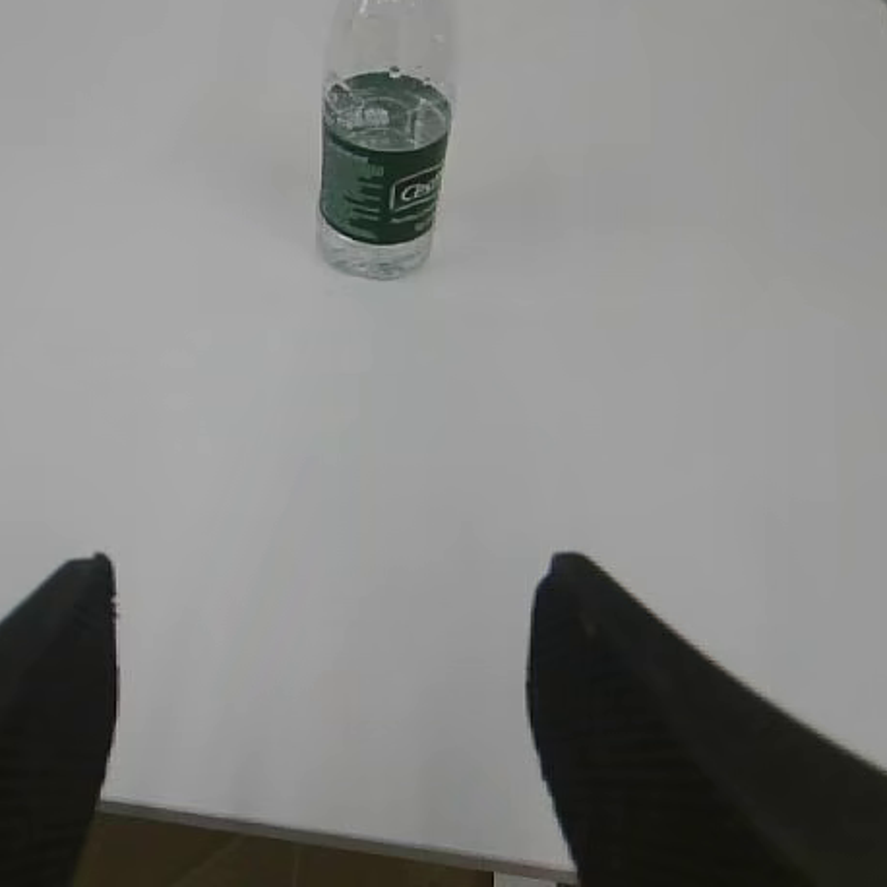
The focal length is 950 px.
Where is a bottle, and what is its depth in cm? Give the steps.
Position in the image: (386, 124)
Edges: (321, 115), (451, 119)
Apparent size = sqrt((451 - 321)^2 + (119 - 115)^2) = 130 px
Real size ≈ 5.7 cm
Depth = focal length * real size / apparent size = 950 * 5.7 / 130 = 41.7 cm
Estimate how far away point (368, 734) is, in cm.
33.5
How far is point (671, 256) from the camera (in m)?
0.489
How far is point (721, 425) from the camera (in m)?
0.422
